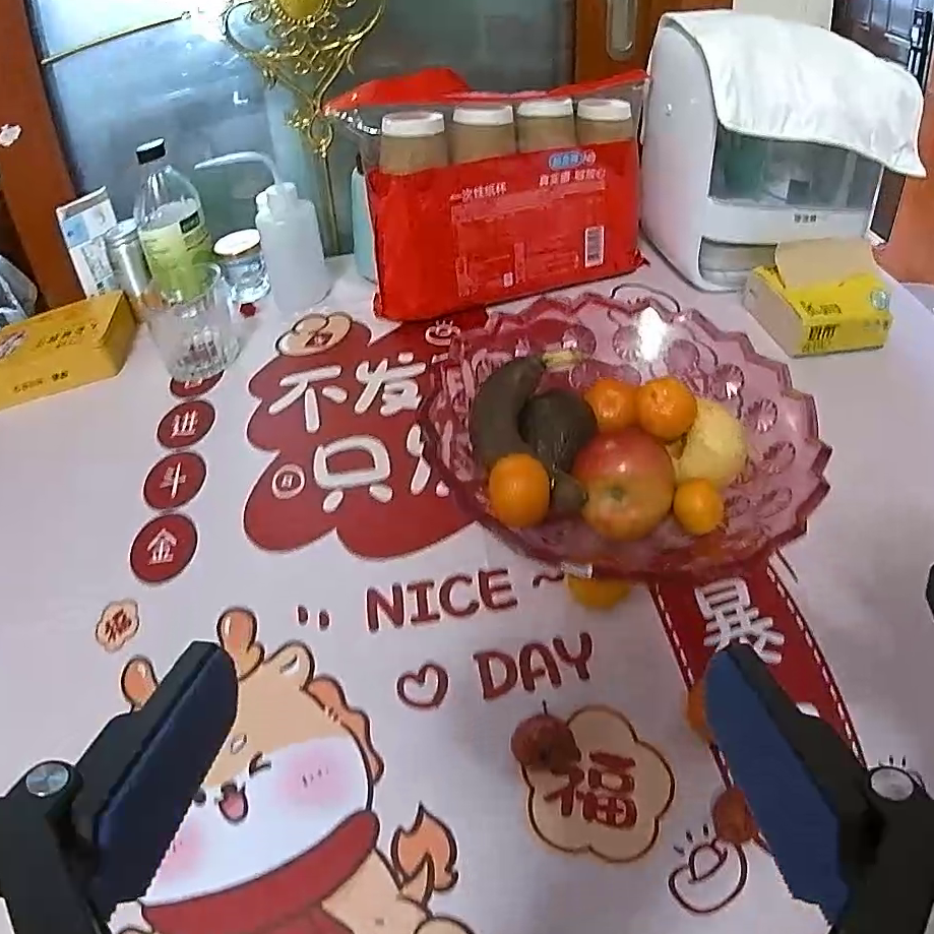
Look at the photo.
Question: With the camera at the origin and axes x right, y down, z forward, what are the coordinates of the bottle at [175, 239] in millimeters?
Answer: (-285, -240, 542)

